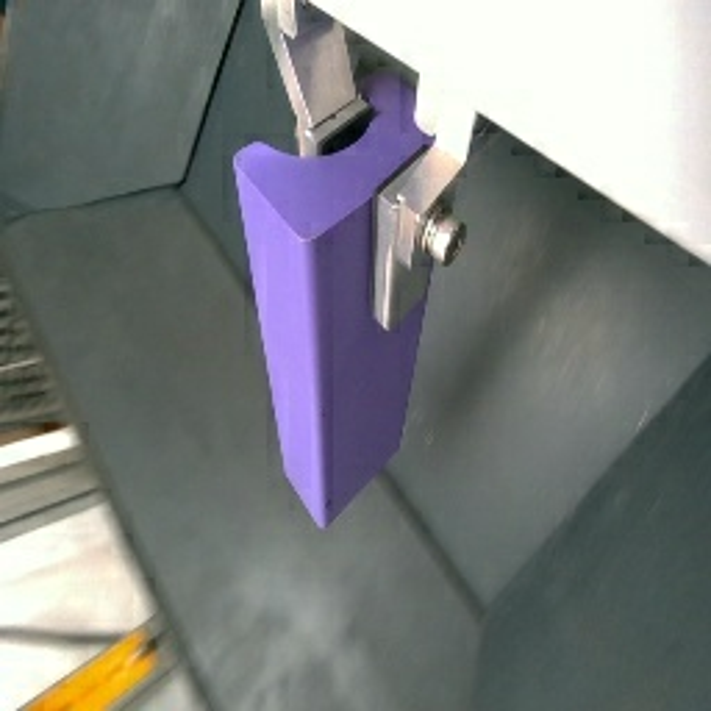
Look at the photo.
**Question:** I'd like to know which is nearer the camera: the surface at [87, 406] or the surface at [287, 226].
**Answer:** the surface at [287, 226]

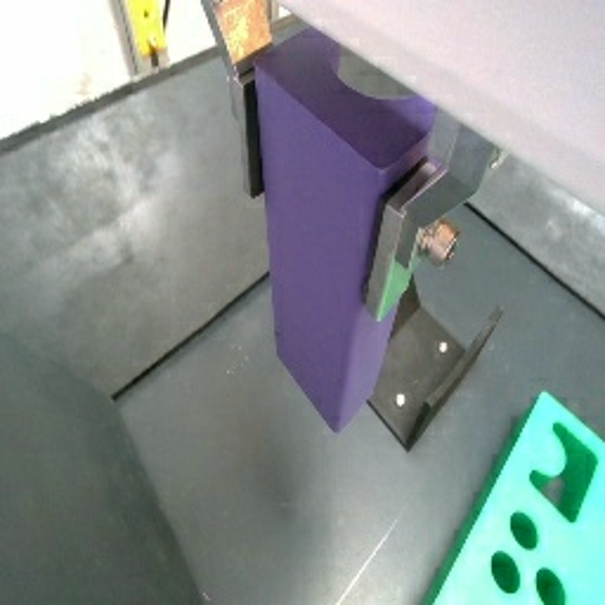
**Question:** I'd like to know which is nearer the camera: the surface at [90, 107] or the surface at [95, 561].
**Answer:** the surface at [95, 561]

